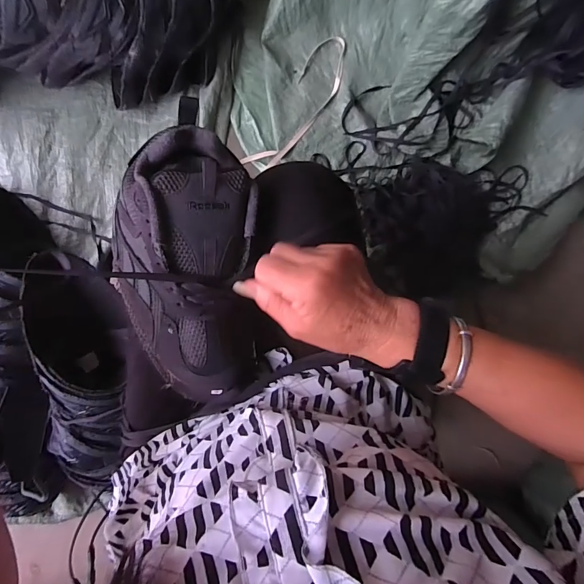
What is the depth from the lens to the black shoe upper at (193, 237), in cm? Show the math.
Edges: (184, 123), (184, 398)
True size across the line of sight ~ 24.6 cm
Size in pixels = 398 - 123 = 275 px
Focal length ~ 380 px
Depth = focal length * true size / size in pixels = 380 * 24.6 / 275 = 34.0 cm
